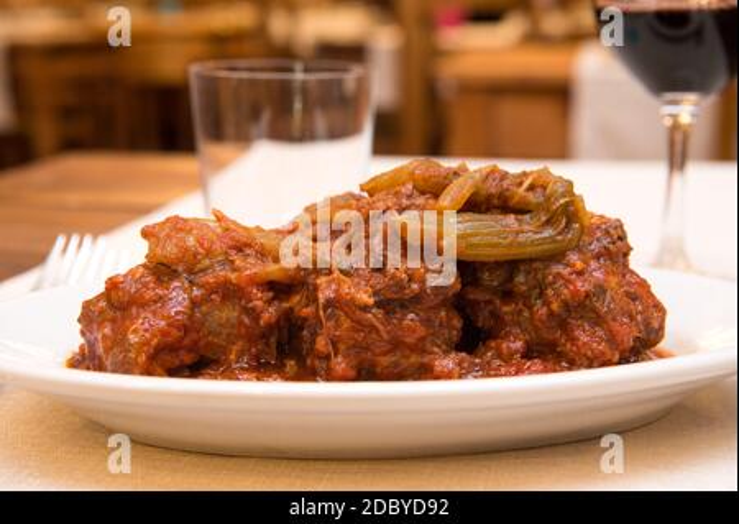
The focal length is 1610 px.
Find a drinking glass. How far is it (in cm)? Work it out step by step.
Location: (279, 133)
Edge pixels: (197, 151), (371, 114)
Apparent size = sqrt((371 - 197)**2 + (151 - 114)**2) = 178 px
True size ~ 8.6 cm
Depth = focal length * true size / apparent size = 1610 * 8.6 / 178 = 77.8 cm
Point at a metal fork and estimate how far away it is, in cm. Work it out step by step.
Location: (81, 262)
Edge pixels: (41, 270), (128, 252)
Apparent size = sqrt((128 - 41)**2 + (270 - 252)**2) = 89 px
True size ~ 3.7 cm
Depth = focal length * true size / apparent size = 1610 * 3.7 / 89 = 66.9 cm
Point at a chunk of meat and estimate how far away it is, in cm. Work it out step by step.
Location: (565, 304)
Edge pixels: (467, 314), (656, 298)
Apparent size = sqrt((656 - 467)**2 + (314 - 298)**2) = 190 px
True size ~ 6.2 cm
Depth = focal length * true size / apparent size = 1610 * 6.2 / 190 = 52.5 cm
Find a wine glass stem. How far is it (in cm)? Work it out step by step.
Location: (675, 181)
Edge pixels: (672, 268), (680, 97)
Apparent size = sqrt((680 - 672)**2 + (268 - 97)**2) = 171 px
True size ~ 7.5 cm
Depth = focal length * true size / apparent size = 1610 * 7.5 / 171 = 70.6 cm
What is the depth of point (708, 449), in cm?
51.9
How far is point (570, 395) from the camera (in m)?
0.484
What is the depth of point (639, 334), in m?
0.530
